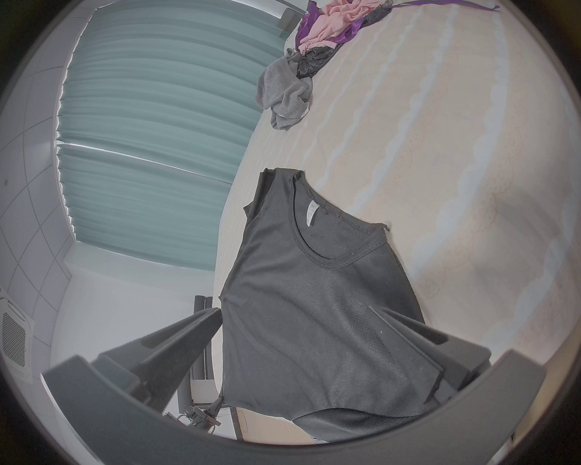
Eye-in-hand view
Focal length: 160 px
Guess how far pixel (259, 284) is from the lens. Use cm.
I'd say 30.6 cm.

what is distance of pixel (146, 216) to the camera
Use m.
About 1.522 m.

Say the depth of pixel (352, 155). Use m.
That's 0.169 m.

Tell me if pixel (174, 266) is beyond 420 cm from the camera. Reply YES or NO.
NO.

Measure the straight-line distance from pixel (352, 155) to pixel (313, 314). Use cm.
roughly 18.9 cm

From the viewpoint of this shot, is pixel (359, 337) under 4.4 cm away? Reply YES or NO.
NO.

